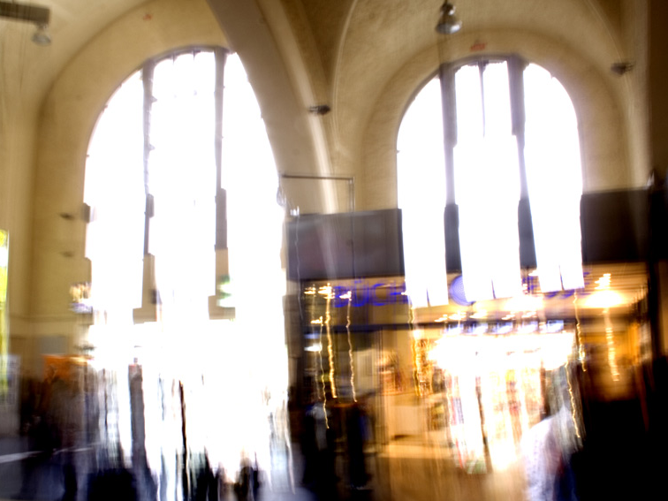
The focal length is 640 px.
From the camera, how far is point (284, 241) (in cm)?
883

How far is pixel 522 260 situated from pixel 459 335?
5.46 feet

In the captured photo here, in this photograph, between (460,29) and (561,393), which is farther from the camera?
(460,29)

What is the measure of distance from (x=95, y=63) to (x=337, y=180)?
476cm

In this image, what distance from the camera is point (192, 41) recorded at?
10.9 m

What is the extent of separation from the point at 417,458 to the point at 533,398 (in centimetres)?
291

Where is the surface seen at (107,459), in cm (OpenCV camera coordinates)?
(-209, 193, 589)

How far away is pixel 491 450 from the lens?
30.7 ft

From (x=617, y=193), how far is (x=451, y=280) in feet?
7.19

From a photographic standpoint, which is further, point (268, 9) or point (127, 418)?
point (268, 9)

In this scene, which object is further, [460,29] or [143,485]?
[460,29]

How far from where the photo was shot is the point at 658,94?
6.57m

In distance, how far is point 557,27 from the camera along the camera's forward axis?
324 inches

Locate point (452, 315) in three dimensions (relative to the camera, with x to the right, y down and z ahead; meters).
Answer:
(1.61, 0.87, 8.74)

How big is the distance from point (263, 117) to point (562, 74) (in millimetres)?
3993

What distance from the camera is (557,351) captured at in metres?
8.71

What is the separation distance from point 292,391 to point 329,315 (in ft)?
3.44

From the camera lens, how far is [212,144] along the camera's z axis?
10372 mm

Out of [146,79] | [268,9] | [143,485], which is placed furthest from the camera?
[146,79]

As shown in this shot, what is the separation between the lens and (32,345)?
11849 mm

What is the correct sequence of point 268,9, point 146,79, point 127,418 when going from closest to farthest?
point 127,418 → point 268,9 → point 146,79

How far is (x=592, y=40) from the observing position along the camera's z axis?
7.86 m

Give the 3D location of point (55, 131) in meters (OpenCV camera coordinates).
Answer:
(-4.60, -1.97, 10.53)
